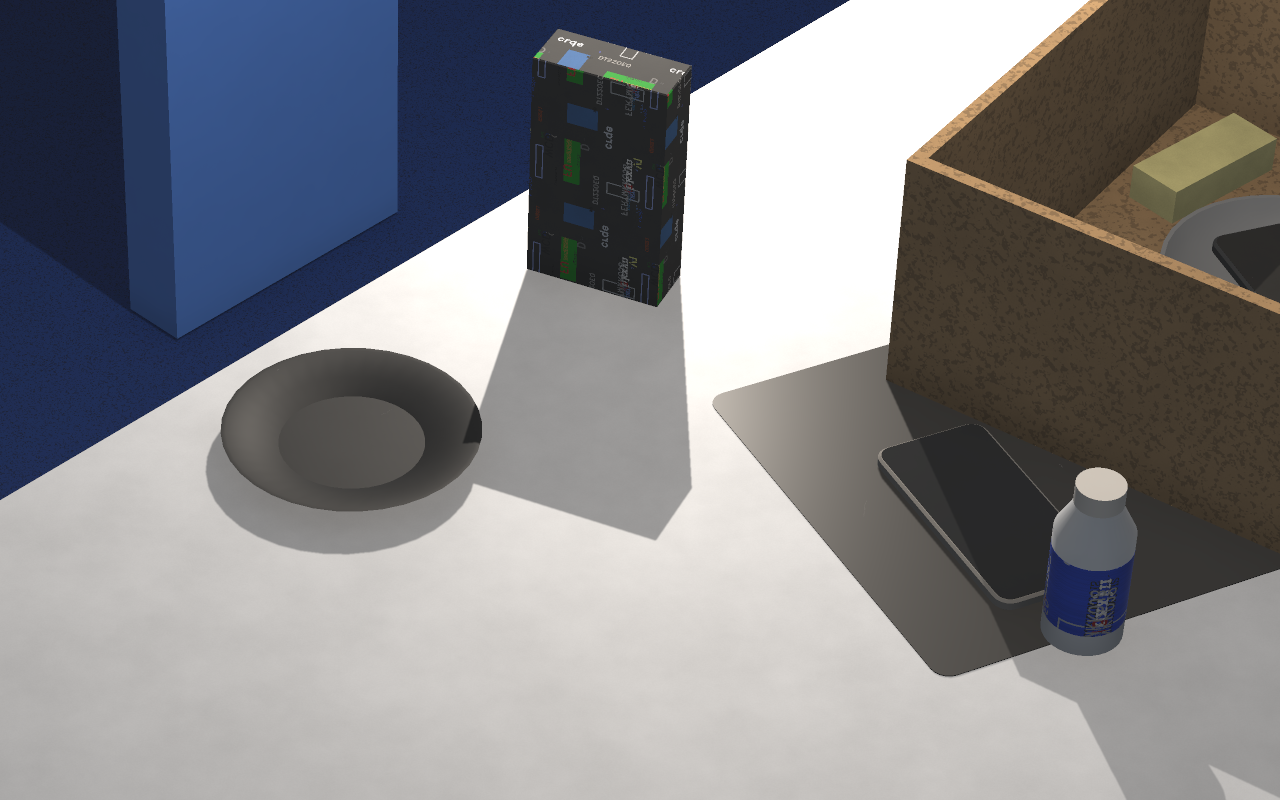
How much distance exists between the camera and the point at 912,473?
101.74 inches

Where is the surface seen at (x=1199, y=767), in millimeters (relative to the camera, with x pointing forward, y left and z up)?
(2401, -318, -209)

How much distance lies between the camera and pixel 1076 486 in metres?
2.419

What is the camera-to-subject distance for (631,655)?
2457 millimetres

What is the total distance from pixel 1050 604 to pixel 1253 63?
22.32 inches

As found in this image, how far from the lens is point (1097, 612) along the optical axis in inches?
96.46

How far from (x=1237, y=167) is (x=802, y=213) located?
295 mm

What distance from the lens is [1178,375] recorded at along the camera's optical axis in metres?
2.525

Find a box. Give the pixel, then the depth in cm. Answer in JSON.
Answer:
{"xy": [607, 166], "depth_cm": 267.0}

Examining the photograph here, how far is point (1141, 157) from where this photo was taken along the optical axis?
286.8 cm

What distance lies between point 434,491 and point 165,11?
124.9cm

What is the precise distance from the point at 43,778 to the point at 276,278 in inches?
65.48

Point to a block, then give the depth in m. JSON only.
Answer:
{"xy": [1202, 167], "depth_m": 2.817}

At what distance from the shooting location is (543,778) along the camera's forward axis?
237.3 centimetres

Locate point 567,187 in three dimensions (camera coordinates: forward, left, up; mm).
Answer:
(2693, 46, 136)

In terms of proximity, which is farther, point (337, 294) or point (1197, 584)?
point (337, 294)

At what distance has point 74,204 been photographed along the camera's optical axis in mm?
4082

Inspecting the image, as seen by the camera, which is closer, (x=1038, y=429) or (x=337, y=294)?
(x=1038, y=429)
